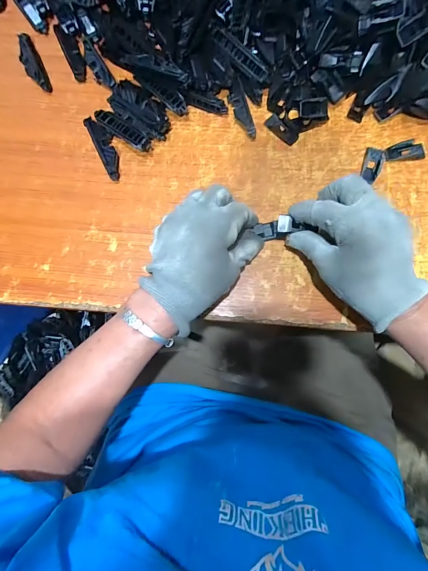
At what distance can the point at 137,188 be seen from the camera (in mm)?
357

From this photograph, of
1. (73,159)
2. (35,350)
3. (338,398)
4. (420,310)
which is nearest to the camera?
(420,310)

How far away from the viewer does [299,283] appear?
32.9cm

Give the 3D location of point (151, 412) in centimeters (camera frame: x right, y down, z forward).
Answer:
(-7.8, 15.9, 38.5)

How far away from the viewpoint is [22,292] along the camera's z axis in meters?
0.339

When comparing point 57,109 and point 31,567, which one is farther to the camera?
point 57,109

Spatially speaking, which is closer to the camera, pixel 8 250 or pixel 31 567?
pixel 31 567

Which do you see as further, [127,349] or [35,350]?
[35,350]

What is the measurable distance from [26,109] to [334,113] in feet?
1.231

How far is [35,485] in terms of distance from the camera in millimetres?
237

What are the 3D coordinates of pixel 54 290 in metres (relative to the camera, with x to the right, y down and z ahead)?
(-0.175, 0.006, 0.338)

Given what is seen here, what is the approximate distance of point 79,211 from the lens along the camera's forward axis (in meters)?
0.354

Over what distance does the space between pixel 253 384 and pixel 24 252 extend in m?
0.323

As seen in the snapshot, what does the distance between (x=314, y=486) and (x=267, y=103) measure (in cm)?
39.7

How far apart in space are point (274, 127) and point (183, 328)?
0.834 feet

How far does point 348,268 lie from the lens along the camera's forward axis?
259 mm

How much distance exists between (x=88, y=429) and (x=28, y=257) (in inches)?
7.88

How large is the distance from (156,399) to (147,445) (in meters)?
0.058

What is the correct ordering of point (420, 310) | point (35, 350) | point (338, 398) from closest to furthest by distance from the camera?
point (420, 310), point (338, 398), point (35, 350)

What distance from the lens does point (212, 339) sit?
429 mm

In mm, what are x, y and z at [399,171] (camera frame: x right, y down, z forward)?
(207, -127, 342)

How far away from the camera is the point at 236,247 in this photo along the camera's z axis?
0.987ft

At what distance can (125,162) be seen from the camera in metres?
0.363
